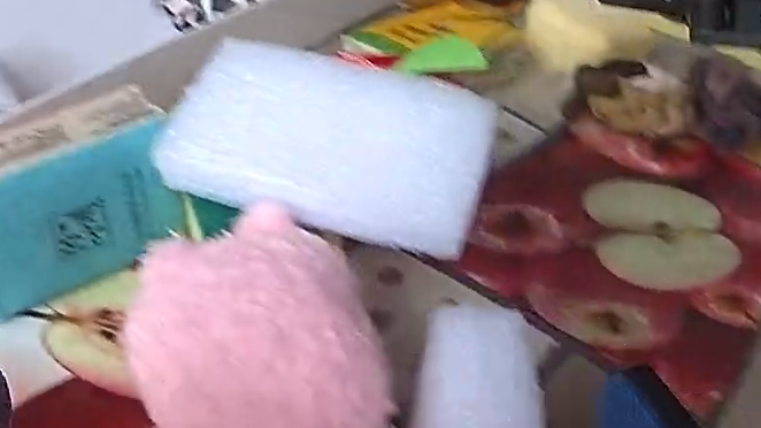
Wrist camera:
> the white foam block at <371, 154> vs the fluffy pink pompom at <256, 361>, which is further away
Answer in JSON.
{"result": "white foam block"}
